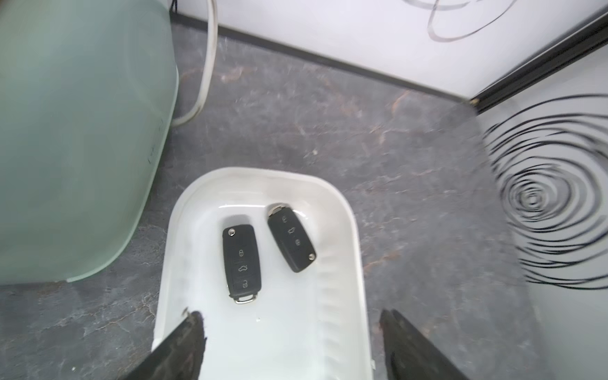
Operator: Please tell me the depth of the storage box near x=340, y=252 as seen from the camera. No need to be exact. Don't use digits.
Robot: Ten inches.
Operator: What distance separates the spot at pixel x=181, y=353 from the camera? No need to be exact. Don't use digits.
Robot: Three inches.
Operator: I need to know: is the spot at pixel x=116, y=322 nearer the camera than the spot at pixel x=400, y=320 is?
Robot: No.
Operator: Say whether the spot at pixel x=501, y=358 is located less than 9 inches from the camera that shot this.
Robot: No.
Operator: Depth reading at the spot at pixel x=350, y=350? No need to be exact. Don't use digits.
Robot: Nine inches.
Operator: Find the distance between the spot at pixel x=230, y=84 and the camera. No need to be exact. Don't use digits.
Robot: Twelve inches.
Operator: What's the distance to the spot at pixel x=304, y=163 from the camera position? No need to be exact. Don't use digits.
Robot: Twelve inches.
